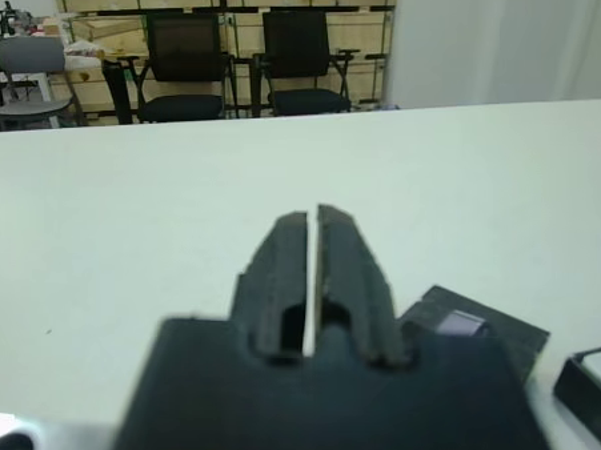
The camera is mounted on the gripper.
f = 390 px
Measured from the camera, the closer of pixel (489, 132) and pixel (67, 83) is pixel (489, 132).
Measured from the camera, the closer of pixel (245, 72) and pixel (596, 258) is pixel (596, 258).
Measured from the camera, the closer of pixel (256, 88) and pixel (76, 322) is pixel (76, 322).
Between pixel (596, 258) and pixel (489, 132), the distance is 0.3 m.
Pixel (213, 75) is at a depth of 2.5 m.
